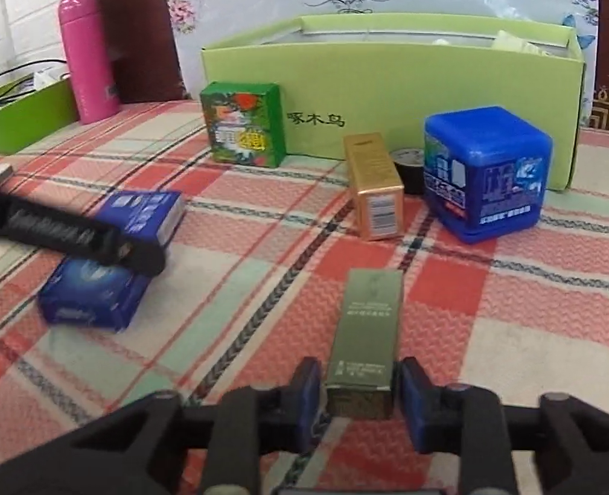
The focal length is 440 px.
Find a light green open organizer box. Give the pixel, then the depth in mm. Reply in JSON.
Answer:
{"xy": [416, 98], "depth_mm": 267}

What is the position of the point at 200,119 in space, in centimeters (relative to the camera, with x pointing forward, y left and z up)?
(46.2, 11.3, 13.6)

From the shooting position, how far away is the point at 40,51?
2.332 feet

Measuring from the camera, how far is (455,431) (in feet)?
0.288

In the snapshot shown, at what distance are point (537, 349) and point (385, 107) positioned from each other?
183 mm

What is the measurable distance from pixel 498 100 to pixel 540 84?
2.8 cm

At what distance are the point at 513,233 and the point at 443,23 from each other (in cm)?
24.0

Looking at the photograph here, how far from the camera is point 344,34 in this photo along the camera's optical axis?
0.418m

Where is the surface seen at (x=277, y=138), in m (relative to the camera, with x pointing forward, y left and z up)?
(0.328, 0.021, 0.081)

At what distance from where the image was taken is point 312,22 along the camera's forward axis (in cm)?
42.9

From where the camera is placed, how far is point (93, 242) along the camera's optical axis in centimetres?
16.8

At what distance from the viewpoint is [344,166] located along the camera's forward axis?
318 millimetres

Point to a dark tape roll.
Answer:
(410, 169)

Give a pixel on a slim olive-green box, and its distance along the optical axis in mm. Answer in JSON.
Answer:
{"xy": [364, 344], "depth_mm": 155}

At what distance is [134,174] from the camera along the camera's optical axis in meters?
0.367

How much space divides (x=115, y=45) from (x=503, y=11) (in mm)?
535

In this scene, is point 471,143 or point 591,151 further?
point 591,151

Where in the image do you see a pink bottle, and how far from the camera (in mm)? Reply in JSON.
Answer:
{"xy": [82, 55], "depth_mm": 534}

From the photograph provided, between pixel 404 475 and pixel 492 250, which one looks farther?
pixel 492 250

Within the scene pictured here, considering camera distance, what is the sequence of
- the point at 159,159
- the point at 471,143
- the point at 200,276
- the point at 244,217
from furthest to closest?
the point at 159,159 > the point at 244,217 > the point at 200,276 > the point at 471,143

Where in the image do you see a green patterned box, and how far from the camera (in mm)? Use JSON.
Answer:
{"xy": [244, 125], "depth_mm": 322}

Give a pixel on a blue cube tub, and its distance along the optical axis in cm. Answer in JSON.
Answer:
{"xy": [486, 173], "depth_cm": 20.2}

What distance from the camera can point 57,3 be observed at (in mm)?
623
